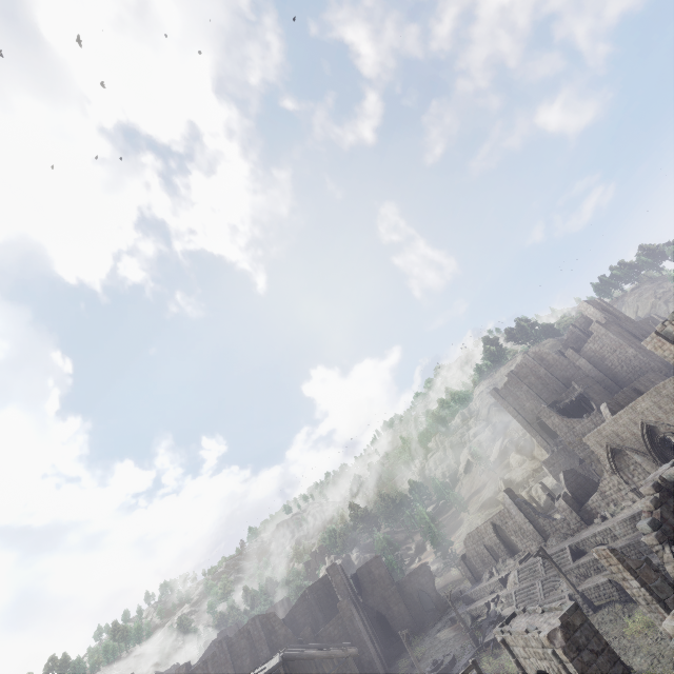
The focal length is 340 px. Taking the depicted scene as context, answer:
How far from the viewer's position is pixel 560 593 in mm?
28953

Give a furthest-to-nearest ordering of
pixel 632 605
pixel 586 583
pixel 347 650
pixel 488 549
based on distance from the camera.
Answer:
pixel 488 549 > pixel 347 650 > pixel 586 583 > pixel 632 605

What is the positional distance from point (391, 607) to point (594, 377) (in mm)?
44102

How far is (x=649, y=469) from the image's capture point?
27953 mm

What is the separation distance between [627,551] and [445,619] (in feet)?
98.3

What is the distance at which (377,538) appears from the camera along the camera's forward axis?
7869 cm

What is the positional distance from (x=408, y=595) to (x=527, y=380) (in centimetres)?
3806

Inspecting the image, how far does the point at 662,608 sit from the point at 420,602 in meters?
45.1

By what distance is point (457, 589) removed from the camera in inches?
2030

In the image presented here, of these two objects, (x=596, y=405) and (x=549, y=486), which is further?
(x=549, y=486)

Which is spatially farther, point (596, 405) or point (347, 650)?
point (596, 405)

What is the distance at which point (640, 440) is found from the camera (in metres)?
27.7

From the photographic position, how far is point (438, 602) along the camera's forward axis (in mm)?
49531

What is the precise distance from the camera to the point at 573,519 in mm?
33438

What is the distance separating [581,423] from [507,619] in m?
29.7

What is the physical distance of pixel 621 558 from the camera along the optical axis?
1560 cm

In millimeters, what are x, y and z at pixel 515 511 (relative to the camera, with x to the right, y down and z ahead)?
(20443, 19960, 38594)

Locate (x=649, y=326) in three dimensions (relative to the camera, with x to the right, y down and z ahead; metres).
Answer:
(47.75, -1.53, 51.53)

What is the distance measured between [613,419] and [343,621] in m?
35.8

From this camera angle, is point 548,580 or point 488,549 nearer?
point 548,580

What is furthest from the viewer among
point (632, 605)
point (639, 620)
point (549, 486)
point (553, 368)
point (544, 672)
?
point (549, 486)

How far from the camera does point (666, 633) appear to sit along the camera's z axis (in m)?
14.8

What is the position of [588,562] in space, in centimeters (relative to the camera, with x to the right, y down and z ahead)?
(2082, 1873, 2794)
